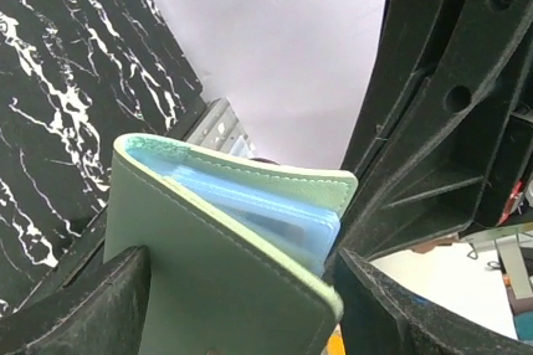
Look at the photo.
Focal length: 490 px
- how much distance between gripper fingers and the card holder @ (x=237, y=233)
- About 1.0 inches
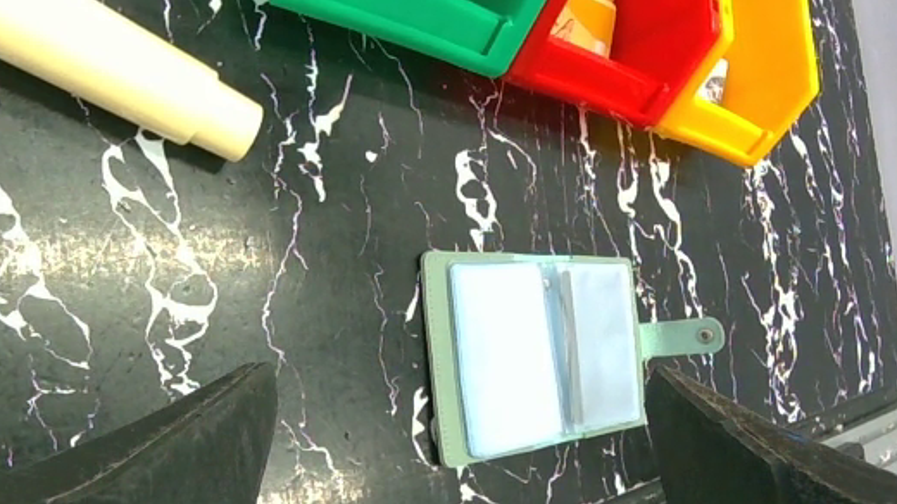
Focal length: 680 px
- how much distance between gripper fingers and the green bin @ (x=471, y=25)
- About 8.7 inches
